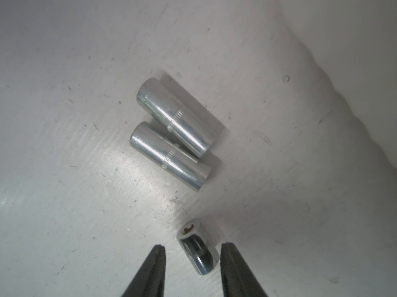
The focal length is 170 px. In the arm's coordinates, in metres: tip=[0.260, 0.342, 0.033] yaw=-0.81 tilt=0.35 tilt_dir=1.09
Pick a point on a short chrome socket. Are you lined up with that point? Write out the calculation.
Short chrome socket: pixel (199, 250)
Where the gripper would land: (187, 238)
Offset right in the picture ≈ 0.007 m
Offset up in the picture ≈ -0.007 m
Picture right, in the arm's axes = (cos(yaw), sin(yaw)) = (cos(-0.81), sin(-0.81)) = (0.689, -0.724)
Picture up, in the arm's axes = (-sin(yaw), cos(yaw)) = (0.724, 0.689)
Move = offset right * picture right + offset up * picture up = 0.007 * (0.689, -0.724) + (-0.007) * (0.724, 0.689) = (0.000, -0.010) m
Target = tip + move = (0.260, 0.342) + (0.000, -0.010) = (0.260, 0.332) m
Length of the move = sqrt(0.000^2 + (-0.010)^2) = 0.010 m
Lined up (within 0.02 m)? 0.010 < 0.02, so yes
